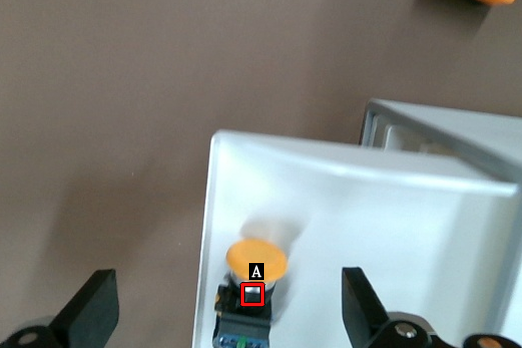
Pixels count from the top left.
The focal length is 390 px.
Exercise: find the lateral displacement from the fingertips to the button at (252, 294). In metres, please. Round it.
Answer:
right 0.01 metres
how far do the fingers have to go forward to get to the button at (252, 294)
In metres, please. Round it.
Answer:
0.07 metres
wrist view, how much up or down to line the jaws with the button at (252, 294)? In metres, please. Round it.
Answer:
down 0.05 metres
